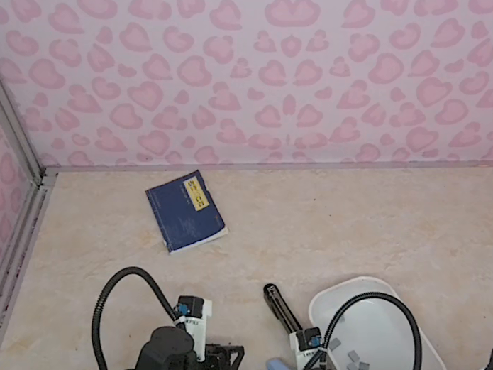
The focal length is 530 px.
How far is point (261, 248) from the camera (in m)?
1.10
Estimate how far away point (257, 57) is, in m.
1.06
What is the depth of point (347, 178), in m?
1.21
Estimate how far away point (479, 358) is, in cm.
93.7
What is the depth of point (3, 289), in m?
1.07
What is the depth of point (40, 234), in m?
1.13
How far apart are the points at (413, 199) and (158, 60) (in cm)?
62.1
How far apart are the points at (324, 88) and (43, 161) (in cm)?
68.1
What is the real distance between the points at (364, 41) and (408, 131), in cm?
26.0
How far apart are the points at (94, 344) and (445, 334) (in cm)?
62.9
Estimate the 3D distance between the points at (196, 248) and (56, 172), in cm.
42.0
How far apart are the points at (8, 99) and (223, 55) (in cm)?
46.0
